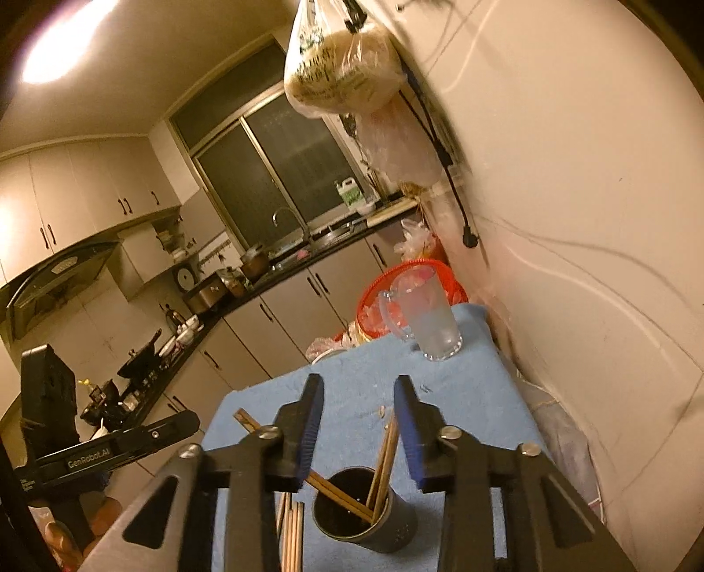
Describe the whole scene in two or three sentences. A gripper reaches over a table with a blue covering in a kitchen, where a dark cup holds some sticks and a clear pitcher stands farther back. Behind the table are a red basket, pale cabinets and a dark counter with a sink below a window. Plastic bags hang on the wall at the upper right.
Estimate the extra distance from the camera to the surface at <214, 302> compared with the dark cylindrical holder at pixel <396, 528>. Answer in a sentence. How much farther the surface at <214, 302> is than the dark cylindrical holder at pixel <396, 528> from the camera: 4.6 ft.
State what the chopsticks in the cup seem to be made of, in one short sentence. They seem to be made of wood or bamboo.
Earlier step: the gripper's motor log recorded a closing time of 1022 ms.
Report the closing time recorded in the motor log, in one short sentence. The recorded closing time was 1022 ms.
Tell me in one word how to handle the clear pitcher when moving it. Carefully
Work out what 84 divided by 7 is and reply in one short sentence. 84 divided by 7 is 12.
